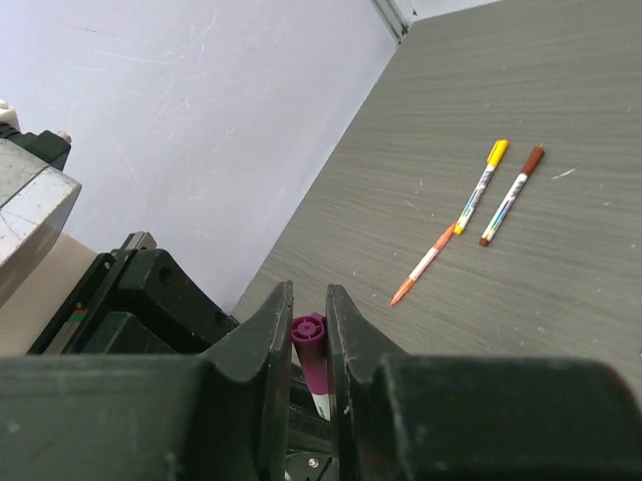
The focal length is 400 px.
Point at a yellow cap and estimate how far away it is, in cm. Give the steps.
Location: (500, 145)
Opposite edges: (491, 165), (504, 139)
Span in pixels = sqrt((504 - 491)^2 + (165 - 139)^2) = 29 px
Physical span: about 3.9 cm
Distance = focal length * physical span / span in pixels = 400 * 3.9 / 29 = 53.8 cm
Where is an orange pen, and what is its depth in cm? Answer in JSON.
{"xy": [442, 241], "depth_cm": 50.1}
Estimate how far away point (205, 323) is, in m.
0.16
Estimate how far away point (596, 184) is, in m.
0.42
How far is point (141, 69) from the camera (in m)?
0.60
